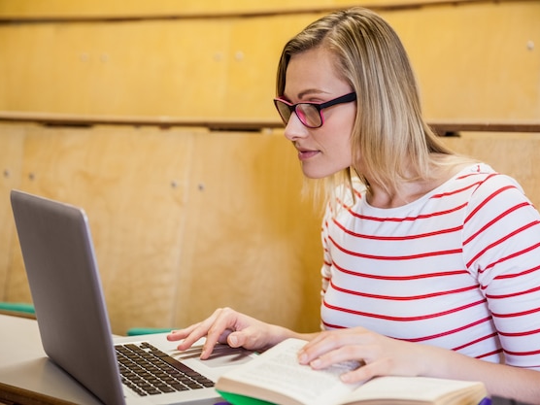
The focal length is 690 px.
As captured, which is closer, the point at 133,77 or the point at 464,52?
the point at 464,52

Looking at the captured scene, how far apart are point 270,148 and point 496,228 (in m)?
0.83

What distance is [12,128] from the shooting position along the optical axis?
2.03 m

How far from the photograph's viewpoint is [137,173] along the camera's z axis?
1.89 metres

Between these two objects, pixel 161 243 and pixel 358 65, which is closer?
pixel 358 65

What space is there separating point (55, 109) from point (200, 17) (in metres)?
0.66

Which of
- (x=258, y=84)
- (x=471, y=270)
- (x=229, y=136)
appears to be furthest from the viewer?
(x=258, y=84)

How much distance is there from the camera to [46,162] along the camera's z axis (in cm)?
199

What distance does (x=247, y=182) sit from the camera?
5.74 feet

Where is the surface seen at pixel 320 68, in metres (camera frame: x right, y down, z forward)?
(0.08, -0.22, 1.11)

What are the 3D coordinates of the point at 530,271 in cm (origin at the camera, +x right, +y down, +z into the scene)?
(35, 9, 93)

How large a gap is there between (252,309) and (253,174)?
339 mm

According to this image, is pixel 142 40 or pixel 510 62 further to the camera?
pixel 142 40

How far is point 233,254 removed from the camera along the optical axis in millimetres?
1758

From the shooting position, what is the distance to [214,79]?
2389 millimetres

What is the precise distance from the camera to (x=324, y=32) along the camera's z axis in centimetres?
113

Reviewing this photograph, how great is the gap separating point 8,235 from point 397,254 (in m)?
1.31

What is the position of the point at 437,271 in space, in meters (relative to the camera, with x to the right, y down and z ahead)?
(0.26, 0.11, 1.05)

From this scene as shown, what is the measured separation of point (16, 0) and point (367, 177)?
202 cm

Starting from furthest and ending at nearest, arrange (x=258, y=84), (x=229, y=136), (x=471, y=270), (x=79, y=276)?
(x=258, y=84) → (x=229, y=136) → (x=471, y=270) → (x=79, y=276)

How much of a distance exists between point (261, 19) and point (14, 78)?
1.02m

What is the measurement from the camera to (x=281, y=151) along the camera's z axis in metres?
1.70

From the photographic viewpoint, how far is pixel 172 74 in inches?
96.5
